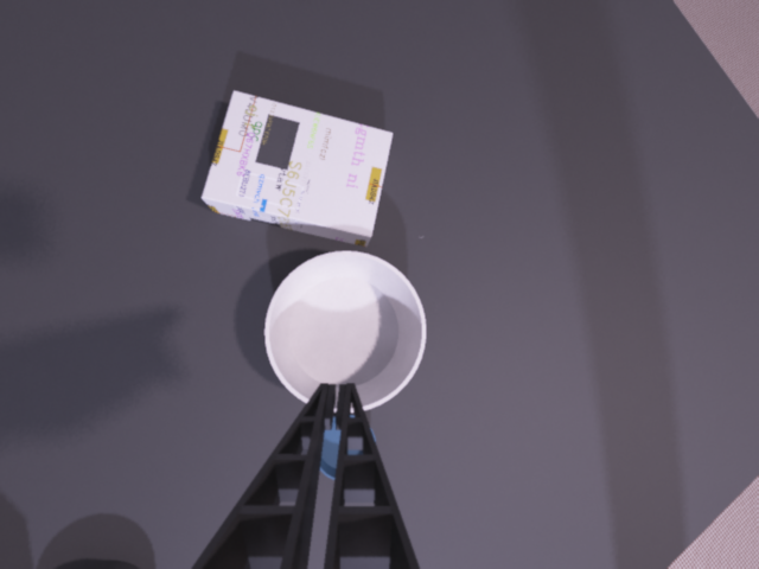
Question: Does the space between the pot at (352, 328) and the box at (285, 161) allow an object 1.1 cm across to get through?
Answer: yes

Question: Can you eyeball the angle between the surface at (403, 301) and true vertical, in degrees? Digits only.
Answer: 13

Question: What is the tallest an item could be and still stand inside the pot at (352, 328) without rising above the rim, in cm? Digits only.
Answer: 3.9

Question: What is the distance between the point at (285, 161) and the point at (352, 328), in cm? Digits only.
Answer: 12.9

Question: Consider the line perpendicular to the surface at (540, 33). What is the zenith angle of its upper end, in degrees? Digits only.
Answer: 0

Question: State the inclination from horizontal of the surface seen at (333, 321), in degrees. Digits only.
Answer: 0

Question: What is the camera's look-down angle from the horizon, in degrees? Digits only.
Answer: 78

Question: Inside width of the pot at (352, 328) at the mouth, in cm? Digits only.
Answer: 9.8

